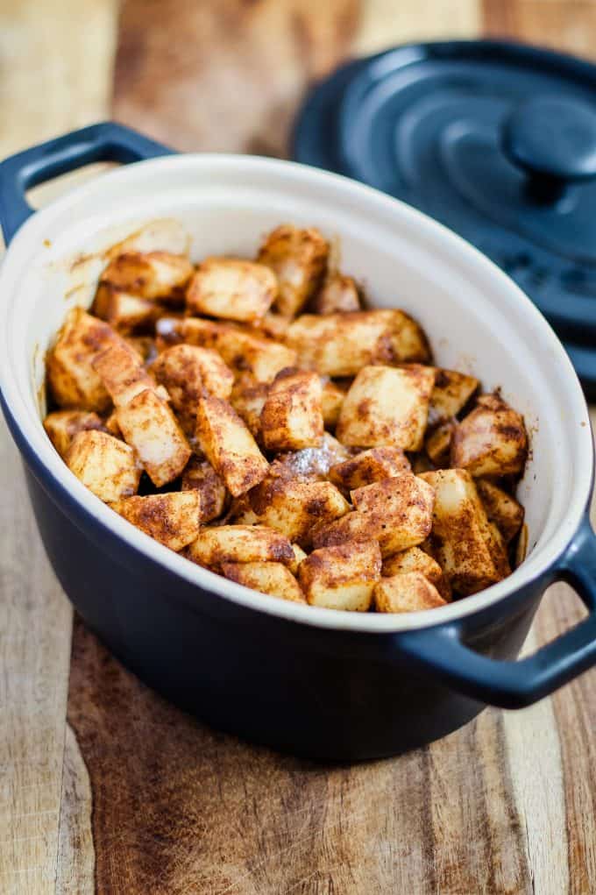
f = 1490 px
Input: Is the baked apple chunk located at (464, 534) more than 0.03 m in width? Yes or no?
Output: No
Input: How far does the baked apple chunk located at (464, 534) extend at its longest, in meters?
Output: The span of the baked apple chunk located at (464, 534) along its longest direction is 0.031 m.
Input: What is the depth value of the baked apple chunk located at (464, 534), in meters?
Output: Measured from the camera, the baked apple chunk located at (464, 534) is 0.367 m away.
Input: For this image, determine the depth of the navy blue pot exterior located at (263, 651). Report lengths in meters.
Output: Seen from the camera, the navy blue pot exterior located at (263, 651) lies at a depth of 0.328 m.
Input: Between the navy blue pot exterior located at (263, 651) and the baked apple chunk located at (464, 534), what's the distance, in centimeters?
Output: The baked apple chunk located at (464, 534) lies at a distance from the navy blue pot exterior located at (263, 651) of about 6.6 cm.
